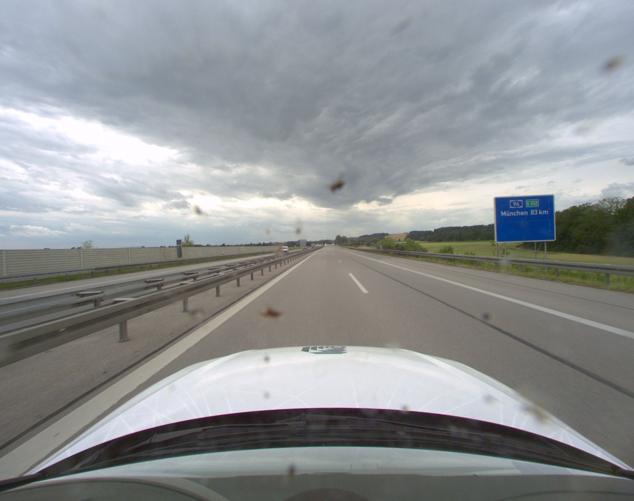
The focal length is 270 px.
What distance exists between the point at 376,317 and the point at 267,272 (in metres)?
11.0

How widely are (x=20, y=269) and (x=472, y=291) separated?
25404 mm

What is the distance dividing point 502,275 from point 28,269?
91.4 feet

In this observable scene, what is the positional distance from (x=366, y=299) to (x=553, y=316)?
155 inches

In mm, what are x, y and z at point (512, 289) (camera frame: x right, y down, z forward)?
(6293, 1226, 8680)

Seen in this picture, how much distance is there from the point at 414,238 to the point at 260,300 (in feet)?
107

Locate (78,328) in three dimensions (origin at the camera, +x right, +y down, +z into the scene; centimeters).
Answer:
(-292, 94, 338)

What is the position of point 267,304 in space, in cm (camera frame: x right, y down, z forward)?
(-129, 137, 711)

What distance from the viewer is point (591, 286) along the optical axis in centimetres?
888

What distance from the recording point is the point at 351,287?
9.54 m

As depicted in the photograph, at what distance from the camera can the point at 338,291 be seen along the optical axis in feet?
29.3

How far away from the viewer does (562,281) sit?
1006cm

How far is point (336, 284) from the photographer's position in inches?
412

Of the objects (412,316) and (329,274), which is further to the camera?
(329,274)

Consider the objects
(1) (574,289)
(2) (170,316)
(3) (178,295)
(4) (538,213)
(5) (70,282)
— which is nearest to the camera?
(3) (178,295)

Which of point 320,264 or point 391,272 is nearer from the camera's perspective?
point 391,272

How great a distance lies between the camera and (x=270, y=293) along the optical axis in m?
8.68

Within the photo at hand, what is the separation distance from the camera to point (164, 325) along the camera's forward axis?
543cm

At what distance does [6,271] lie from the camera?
16810 mm

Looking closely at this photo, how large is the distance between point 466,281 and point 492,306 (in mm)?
4435

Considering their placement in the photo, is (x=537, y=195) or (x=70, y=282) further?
(x=70, y=282)

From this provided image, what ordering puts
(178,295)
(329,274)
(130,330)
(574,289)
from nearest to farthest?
1. (130,330)
2. (178,295)
3. (574,289)
4. (329,274)

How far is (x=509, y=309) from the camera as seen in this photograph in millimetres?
6022
